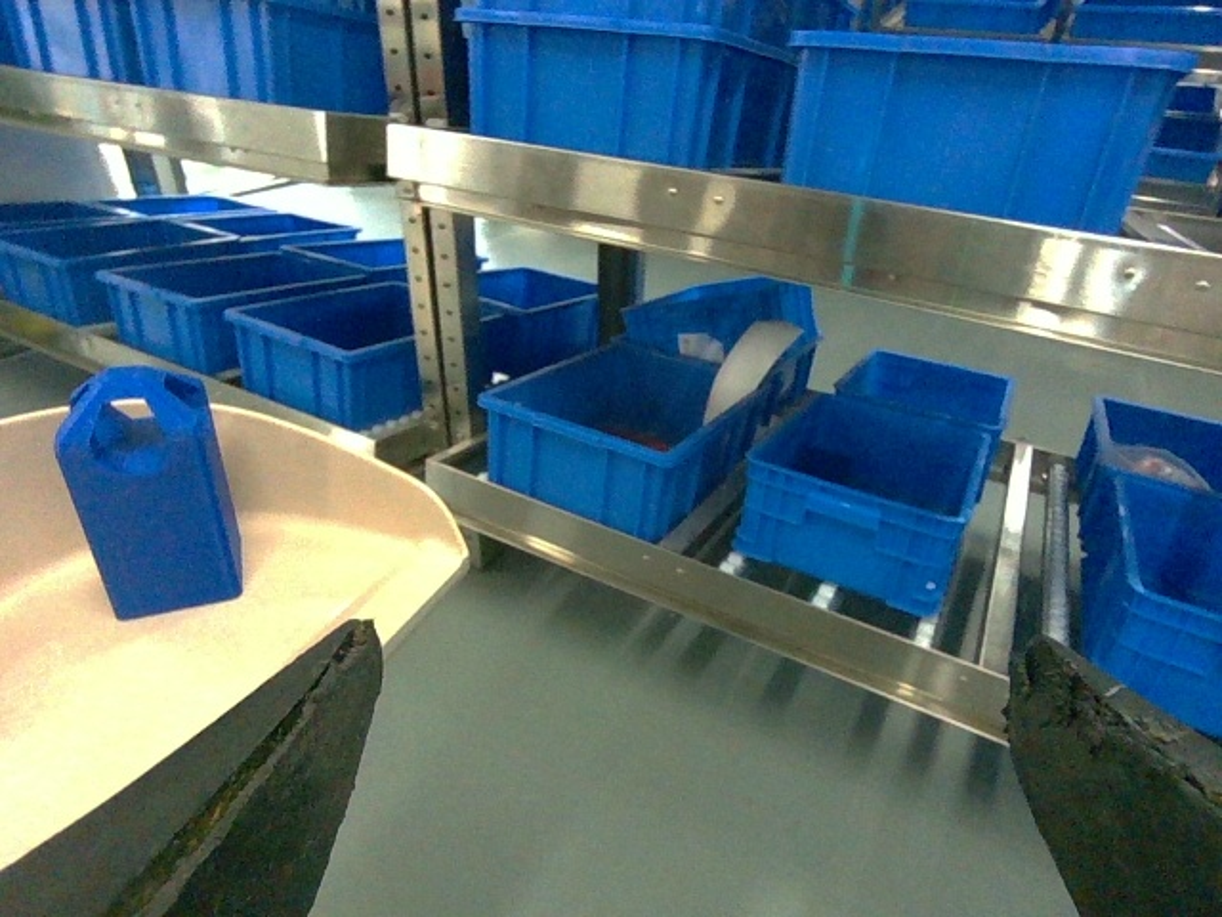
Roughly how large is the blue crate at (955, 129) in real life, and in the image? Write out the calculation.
Real size ≈ 32.6 cm
Edge pixels: (794, 119), (1150, 142)
Apparent size = √((1150 - 794)² + (142 - 119)²) = 357 px
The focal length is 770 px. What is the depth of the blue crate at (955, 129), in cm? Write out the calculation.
Distance = focal length × real size / apparent size = 770 × 32.6 / 357 = 70.3 cm
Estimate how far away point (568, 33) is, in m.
0.89
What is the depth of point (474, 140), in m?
0.98
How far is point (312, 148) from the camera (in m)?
1.11
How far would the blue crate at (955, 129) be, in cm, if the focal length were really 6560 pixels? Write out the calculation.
Distance = focal length × real size / apparent size = 6560 × 32.6 / 357 = 599.0 cm
